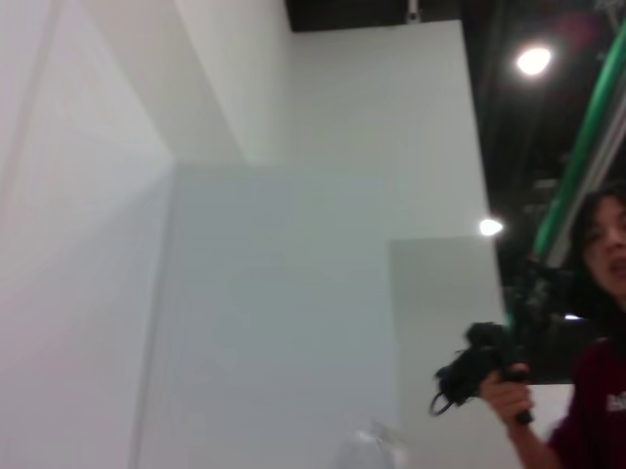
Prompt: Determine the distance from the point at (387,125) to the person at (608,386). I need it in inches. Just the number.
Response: 57.9

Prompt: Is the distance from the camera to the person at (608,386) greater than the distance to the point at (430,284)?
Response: no

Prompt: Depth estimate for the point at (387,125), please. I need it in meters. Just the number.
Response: 2.366

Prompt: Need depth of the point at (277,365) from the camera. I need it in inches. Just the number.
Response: 37.2

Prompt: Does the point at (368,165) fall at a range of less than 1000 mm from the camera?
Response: no

